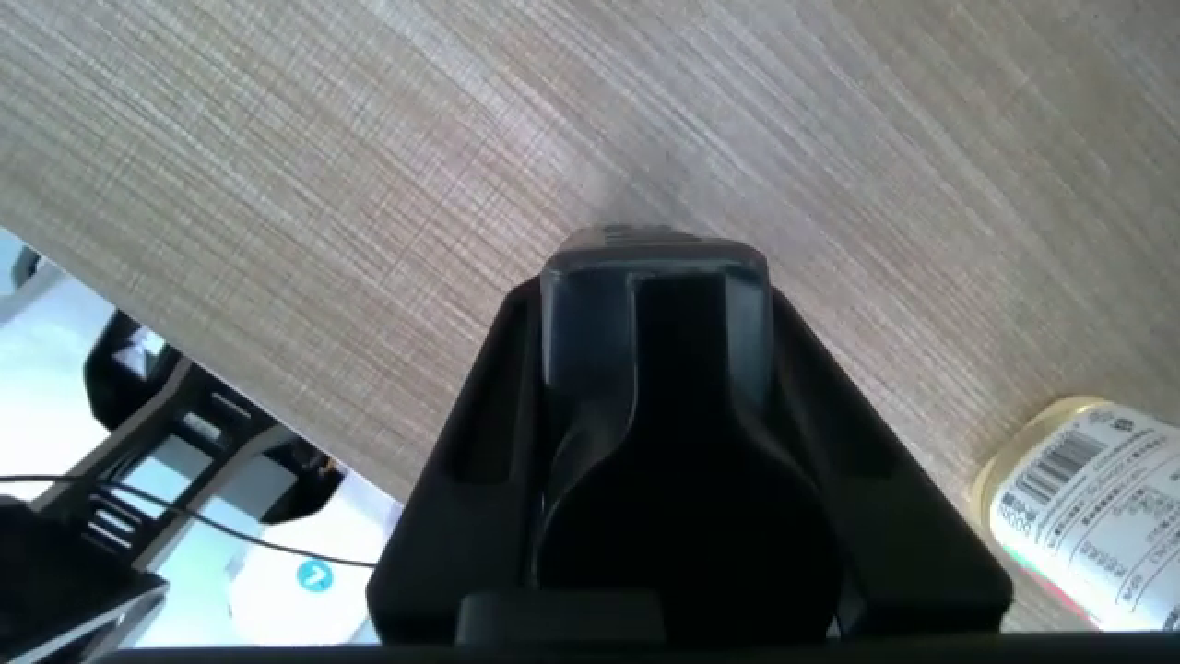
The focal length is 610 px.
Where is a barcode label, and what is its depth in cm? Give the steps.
Location: (1061, 467)
Opposite edges: (1027, 494), (1089, 436)
Size in pixels = sqrt((1089 - 1027)^2 + (494 - 436)^2) = 85 px
Actual size: about 2.5 cm
Distance from the camera = focal length * actual size / size in pixels = 610 * 2.5 / 85 = 17.9 cm
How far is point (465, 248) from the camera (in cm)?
19.1
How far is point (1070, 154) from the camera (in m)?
0.193
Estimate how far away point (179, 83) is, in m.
0.179
